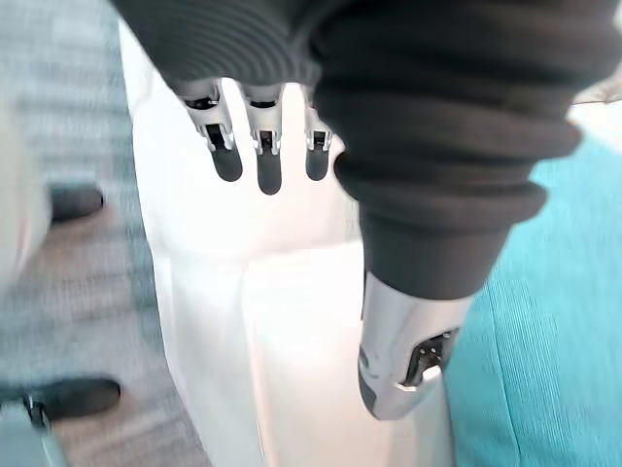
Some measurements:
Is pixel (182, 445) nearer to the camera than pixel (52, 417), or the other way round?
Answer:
Pixel (52, 417).
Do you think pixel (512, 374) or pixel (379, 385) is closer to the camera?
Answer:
Pixel (379, 385).
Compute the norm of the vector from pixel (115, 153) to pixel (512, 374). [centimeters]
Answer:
65.2 cm.
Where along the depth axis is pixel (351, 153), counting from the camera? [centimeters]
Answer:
6.1 cm.
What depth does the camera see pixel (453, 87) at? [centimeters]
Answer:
4.6 cm.
